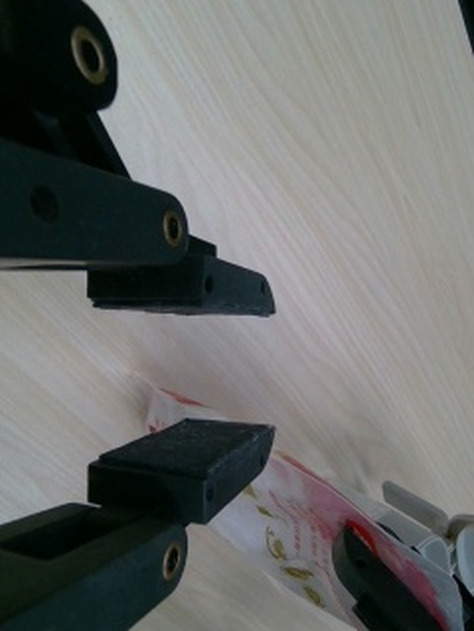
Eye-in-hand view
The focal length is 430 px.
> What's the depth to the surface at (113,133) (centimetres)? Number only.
24.5
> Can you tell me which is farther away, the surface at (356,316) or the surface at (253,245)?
surface at (356,316)
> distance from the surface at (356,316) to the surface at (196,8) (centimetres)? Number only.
24.7
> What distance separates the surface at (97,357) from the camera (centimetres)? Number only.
24.9
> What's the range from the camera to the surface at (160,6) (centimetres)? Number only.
25.5
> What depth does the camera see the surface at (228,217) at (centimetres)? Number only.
29.0
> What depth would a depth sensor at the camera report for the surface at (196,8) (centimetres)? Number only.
26.7
